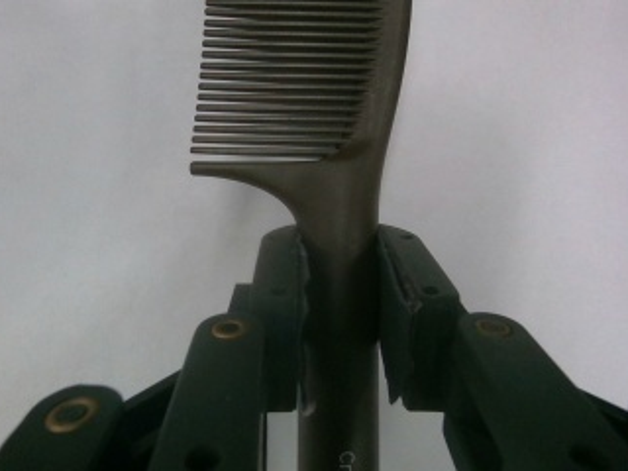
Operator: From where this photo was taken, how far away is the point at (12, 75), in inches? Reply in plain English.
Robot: The depth of the point at (12, 75) is 5.3 inches.
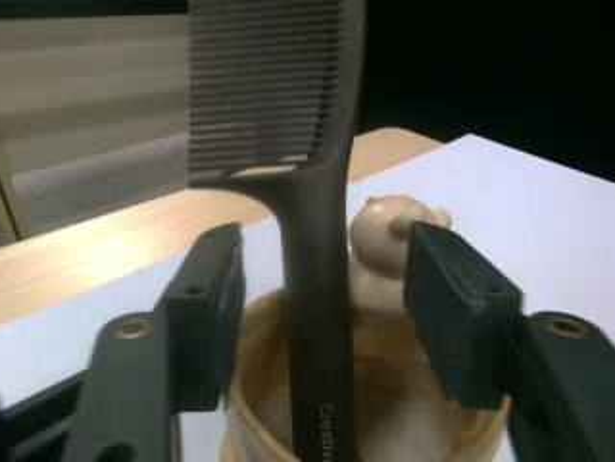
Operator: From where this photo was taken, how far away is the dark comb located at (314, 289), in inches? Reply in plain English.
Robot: The depth of the dark comb located at (314, 289) is 4.3 inches.
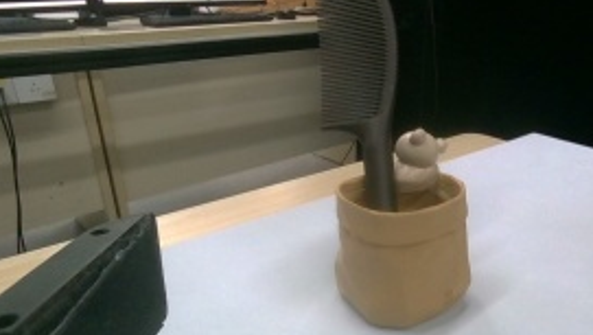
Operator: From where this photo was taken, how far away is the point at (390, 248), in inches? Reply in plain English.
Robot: The depth of the point at (390, 248) is 9.8 inches.
